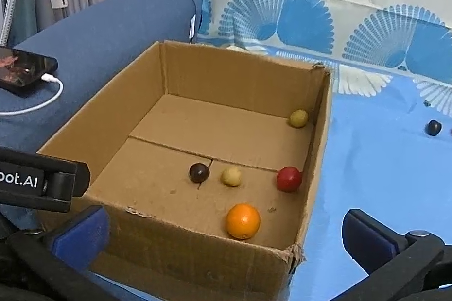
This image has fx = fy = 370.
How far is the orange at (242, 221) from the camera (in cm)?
39.2
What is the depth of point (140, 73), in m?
0.542
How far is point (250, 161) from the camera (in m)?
0.501
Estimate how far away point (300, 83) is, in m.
0.542
